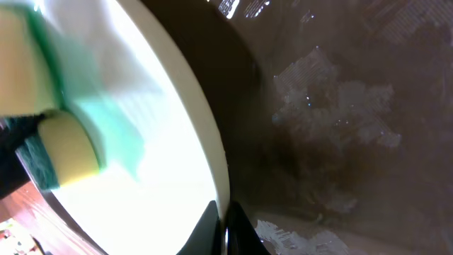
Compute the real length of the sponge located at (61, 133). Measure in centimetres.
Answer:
4.3 cm
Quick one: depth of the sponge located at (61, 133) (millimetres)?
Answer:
133 mm
